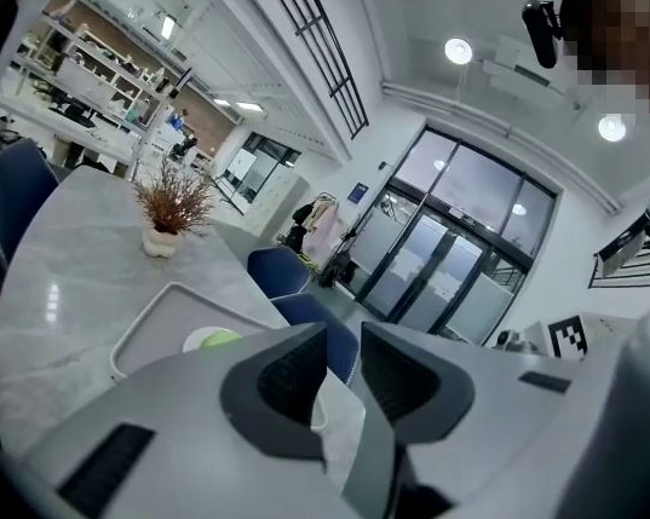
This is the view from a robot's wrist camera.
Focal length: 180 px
Operator: From the camera, how far is the point at (409, 116)? Answer in feet. Number only.
Robot: 10.9
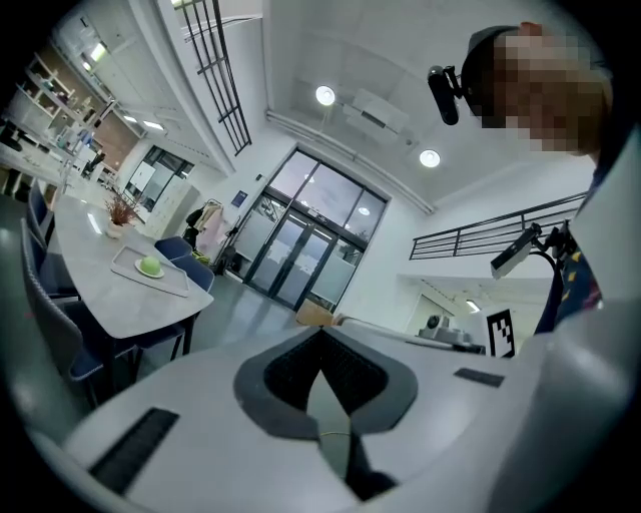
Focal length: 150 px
Operator: From the camera, how far is the point at (383, 289)? Answer in feet. Number only.
Robot: 13.8
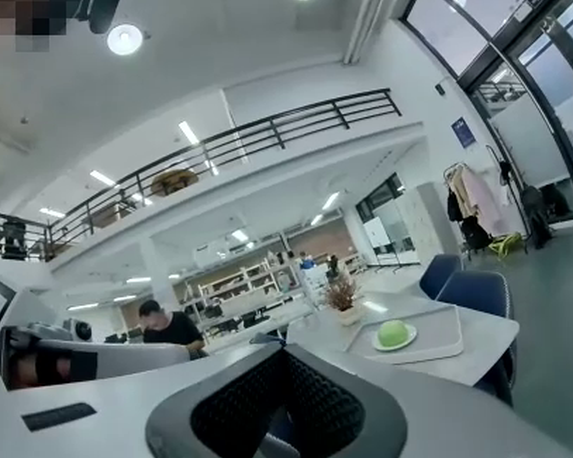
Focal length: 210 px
Operator: From the camera, how far is the point at (175, 61)? Answer in feet. Number only.
Robot: 10.2
